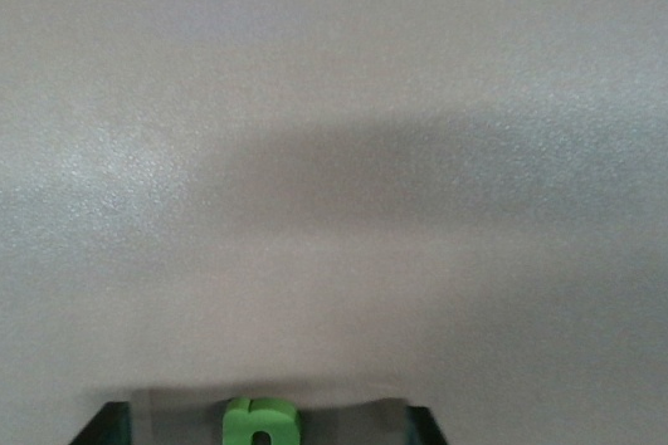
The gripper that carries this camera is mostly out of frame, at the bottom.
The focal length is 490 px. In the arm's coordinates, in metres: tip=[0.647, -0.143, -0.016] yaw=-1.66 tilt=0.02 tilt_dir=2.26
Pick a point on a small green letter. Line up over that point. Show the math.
Small green letter: pixel (273, 416)
Spot straight below the gripper: (267, 430)
Offset right in the picture ≈ 0.004 m
Offset up in the picture ≈ 0.013 m
Picture right, in the arm's axes = (cos(yaw), sin(yaw)) = (cos(-1.66), sin(-1.66)) = (-0.089, -0.996)
Picture up, in the arm's axes = (-sin(yaw), cos(yaw)) = (0.996, -0.089)
Move = offset right × picture right + offset up × picture up = 0.004 × (-0.089, -0.996) + 0.013 × (0.996, -0.089) = (0.013, -0.005) m
Target = tip + move = (0.647, -0.143) + (0.013, -0.005) = (0.660, -0.148) m
Distance to move = √(0.013² + (-0.005)²) = 0.014 m
Already lined up (within 0.02 m)? 0.014 < 0.02, so yes
